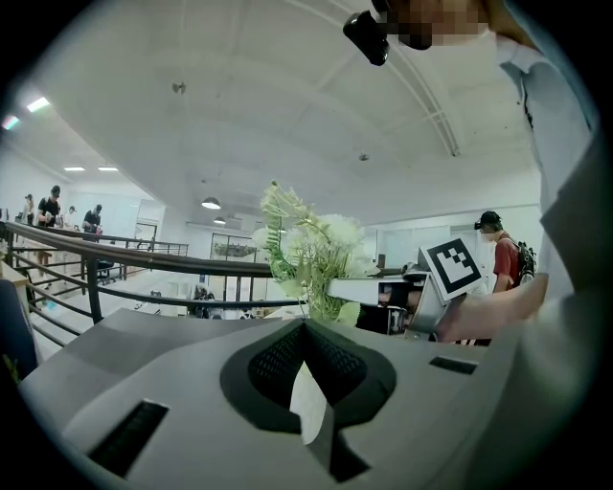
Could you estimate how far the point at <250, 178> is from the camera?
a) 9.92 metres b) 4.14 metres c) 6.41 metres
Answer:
b
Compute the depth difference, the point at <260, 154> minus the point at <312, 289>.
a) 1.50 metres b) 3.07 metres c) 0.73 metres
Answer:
b
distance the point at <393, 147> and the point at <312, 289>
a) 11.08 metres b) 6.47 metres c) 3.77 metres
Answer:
c
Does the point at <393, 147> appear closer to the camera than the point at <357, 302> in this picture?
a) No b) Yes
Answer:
a
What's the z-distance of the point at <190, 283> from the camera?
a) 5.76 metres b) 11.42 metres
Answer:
a
